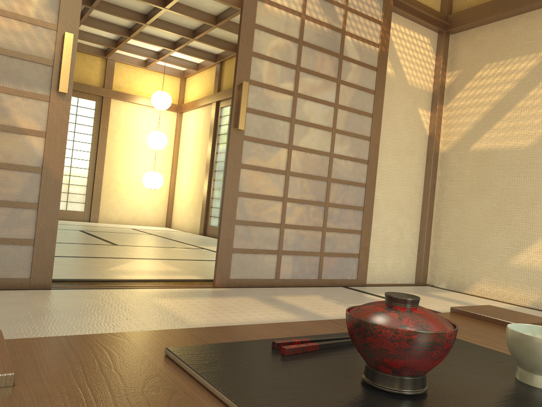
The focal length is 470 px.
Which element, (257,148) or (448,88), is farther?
(448,88)

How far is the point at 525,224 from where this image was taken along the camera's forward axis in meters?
3.49

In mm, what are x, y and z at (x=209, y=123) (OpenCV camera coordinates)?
(-1046, -1363, 8029)

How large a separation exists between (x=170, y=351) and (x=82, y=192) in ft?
27.4

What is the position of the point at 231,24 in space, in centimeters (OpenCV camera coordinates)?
(-55, -244, 641)

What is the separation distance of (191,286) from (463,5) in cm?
333

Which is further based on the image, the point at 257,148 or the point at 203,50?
the point at 203,50

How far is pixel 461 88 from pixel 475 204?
3.34 ft

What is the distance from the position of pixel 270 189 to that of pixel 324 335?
2.55 meters

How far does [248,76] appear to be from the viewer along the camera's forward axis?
118 inches

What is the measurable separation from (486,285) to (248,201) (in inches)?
81.3

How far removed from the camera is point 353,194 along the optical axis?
140 inches

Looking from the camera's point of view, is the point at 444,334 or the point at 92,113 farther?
the point at 92,113

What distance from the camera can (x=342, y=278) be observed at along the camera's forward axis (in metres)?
3.52

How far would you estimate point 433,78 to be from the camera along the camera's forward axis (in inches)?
164

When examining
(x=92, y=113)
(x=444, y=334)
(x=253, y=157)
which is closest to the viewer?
(x=444, y=334)

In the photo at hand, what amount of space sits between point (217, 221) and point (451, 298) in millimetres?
4661

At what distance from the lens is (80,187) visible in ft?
26.8

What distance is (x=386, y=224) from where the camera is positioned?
154 inches

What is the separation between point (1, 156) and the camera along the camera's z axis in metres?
2.25

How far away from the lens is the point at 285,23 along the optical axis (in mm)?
3136

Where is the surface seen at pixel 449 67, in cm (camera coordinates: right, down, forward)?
(158, -121, 417)

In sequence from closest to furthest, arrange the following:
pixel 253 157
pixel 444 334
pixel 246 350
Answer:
pixel 444 334 → pixel 246 350 → pixel 253 157
